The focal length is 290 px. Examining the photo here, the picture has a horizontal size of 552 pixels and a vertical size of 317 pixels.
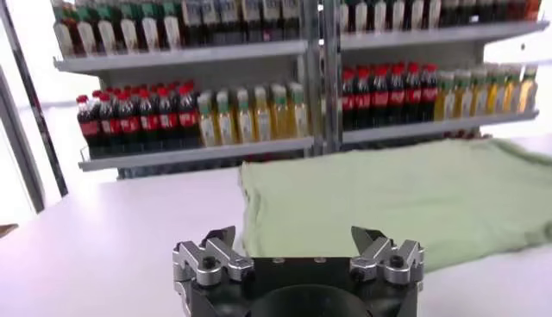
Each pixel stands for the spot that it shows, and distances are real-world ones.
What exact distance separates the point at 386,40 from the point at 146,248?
1070 millimetres

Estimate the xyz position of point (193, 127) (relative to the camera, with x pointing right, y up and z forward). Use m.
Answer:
(-0.312, 0.133, 1.076)

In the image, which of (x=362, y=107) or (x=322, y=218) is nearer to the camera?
(x=322, y=218)

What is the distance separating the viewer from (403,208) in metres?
0.415

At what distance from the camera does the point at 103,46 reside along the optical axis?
100.2 cm

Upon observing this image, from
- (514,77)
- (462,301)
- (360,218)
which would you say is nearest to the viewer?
(462,301)

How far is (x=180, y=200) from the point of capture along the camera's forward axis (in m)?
0.500

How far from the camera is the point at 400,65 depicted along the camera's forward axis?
3.963ft

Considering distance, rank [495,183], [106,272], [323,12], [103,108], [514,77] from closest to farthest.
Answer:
[106,272], [495,183], [323,12], [103,108], [514,77]

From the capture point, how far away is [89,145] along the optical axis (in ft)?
3.474

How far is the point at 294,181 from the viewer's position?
538 millimetres

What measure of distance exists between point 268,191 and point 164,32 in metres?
0.828

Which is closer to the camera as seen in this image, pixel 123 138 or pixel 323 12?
pixel 323 12

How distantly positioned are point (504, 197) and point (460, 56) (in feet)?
4.502

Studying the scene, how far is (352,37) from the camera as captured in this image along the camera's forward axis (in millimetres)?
1039

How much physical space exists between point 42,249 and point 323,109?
84.2 centimetres

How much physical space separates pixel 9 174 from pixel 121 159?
128.9cm

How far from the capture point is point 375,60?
4.644ft

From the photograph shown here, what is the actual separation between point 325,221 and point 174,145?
0.844 meters

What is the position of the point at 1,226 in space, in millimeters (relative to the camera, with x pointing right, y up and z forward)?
(-1723, -401, 1771)

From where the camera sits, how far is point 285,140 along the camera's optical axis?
1104mm

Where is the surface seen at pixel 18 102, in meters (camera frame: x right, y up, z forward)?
(-1.514, 0.353, 1.658)
